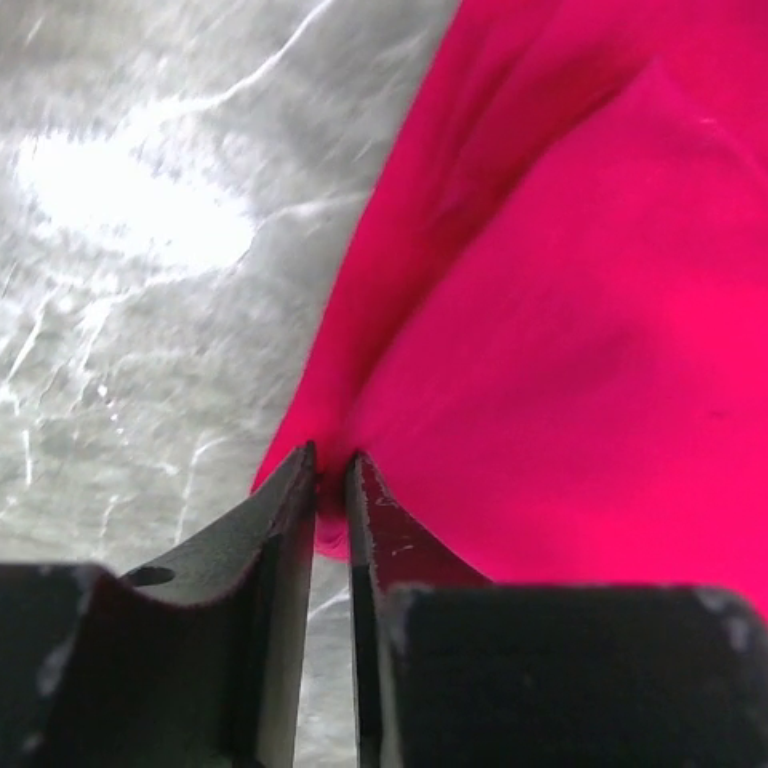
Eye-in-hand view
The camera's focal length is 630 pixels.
remaining end effector advance to the red cloth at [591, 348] in cm?
Approximately 3.3 cm

How far does the red cloth sit to either side of the jaws in cm?
Right by 6.8 cm

